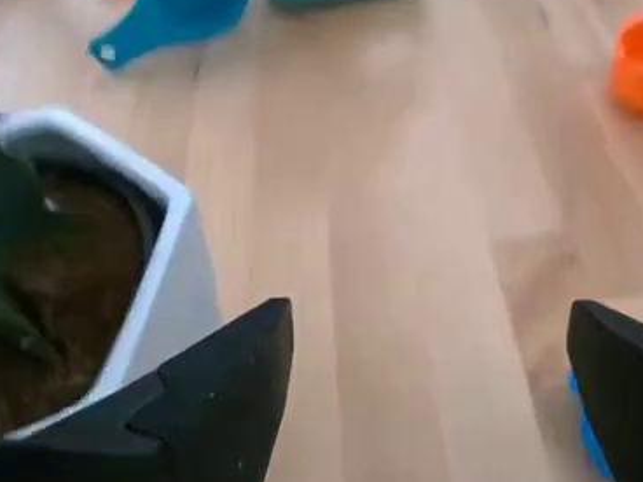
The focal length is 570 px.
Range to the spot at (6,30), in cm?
The depth is 52.2 centimetres.

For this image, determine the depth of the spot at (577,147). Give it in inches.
Maybe 14.0 inches.

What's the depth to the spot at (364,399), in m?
It's roughly 0.275 metres from the lens.

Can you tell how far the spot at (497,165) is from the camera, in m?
The spot at (497,165) sits about 0.355 metres away.

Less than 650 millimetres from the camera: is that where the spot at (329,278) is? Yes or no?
yes

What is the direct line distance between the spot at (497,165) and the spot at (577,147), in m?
I get 0.057 metres.

